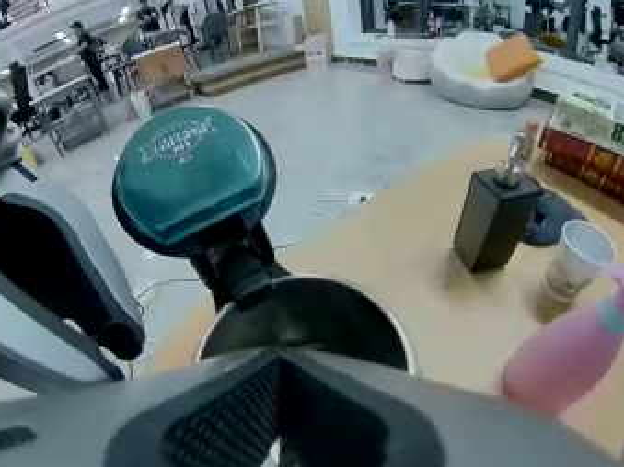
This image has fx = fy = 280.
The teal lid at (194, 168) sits 135 millimetres from the camera.
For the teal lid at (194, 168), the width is 82 millimetres.
